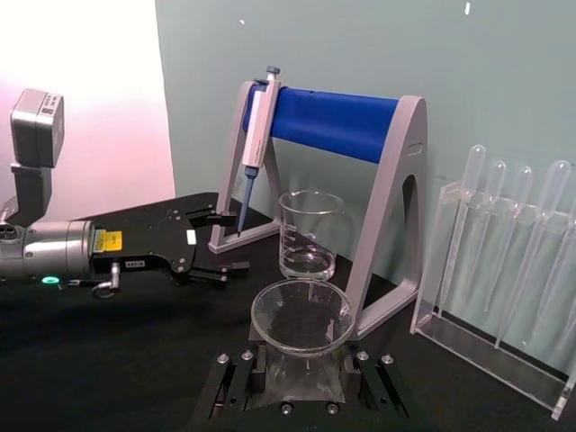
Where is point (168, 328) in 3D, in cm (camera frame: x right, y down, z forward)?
(-14.0, 13.4, 42.3)

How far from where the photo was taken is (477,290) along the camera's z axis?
1.408 ft

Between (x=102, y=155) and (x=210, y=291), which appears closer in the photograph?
(x=210, y=291)

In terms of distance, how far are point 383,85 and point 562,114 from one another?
204 millimetres

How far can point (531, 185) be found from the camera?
0.316 m

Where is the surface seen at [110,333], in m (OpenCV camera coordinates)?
(-0.205, 0.137, 0.411)

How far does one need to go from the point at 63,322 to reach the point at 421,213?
45.2 centimetres

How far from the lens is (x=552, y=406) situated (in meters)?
0.336

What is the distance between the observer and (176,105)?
3.159 ft

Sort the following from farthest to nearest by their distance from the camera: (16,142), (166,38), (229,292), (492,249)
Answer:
(166,38)
(229,292)
(492,249)
(16,142)

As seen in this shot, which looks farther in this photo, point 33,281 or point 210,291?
point 210,291

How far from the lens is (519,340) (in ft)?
1.329

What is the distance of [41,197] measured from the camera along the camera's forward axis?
272 millimetres

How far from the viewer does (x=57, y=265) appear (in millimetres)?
314

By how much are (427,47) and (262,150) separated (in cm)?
23.9

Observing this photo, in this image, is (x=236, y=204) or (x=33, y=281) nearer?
(x=33, y=281)

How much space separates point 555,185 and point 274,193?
0.432 m

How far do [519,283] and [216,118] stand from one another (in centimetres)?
67.2

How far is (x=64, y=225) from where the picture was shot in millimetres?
328

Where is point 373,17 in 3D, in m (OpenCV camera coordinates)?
(0.113, -0.256, 0.453)

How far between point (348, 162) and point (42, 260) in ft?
1.353

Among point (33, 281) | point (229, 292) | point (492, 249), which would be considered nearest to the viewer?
point (33, 281)

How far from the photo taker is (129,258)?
13.21 inches
